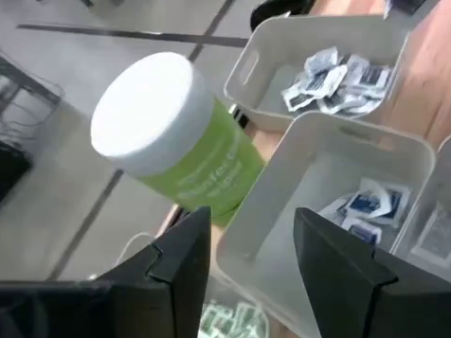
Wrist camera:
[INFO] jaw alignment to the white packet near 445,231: right: 8 inches, then down: 4 inches
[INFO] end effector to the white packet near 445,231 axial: 6 inches
